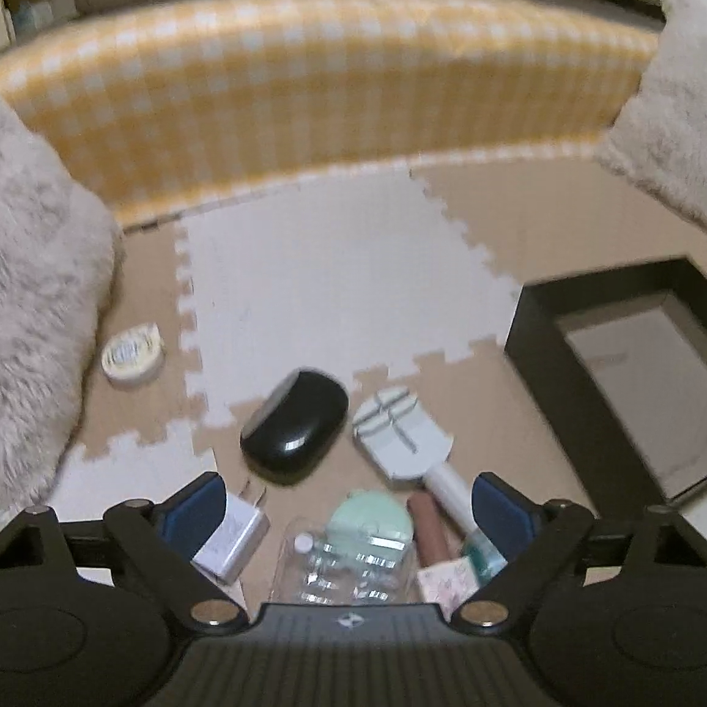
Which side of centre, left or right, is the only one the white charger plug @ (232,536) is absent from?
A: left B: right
B: right
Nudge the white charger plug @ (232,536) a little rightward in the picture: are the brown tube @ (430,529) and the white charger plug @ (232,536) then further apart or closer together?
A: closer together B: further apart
A: closer together
